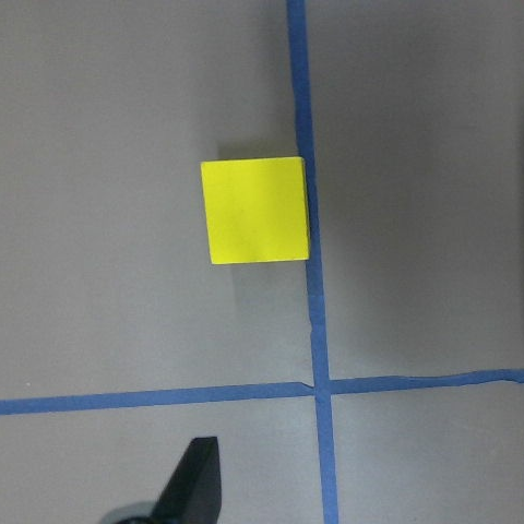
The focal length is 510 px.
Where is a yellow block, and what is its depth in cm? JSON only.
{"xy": [254, 197], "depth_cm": 24.9}
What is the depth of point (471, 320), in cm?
31.7
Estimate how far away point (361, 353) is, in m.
0.318
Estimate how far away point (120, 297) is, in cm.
30.7
